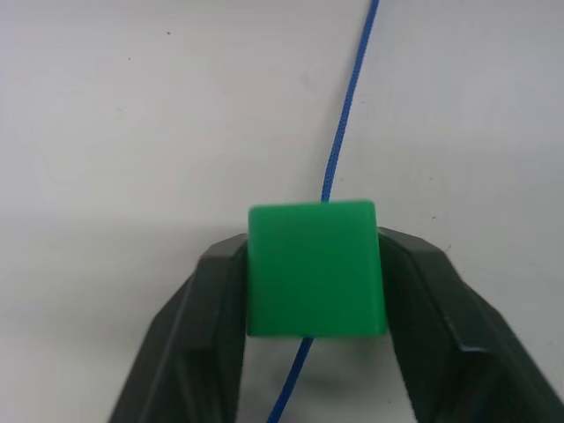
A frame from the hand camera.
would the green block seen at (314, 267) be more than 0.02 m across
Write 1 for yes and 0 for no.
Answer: 1
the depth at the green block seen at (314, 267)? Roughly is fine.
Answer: approx. 3 in
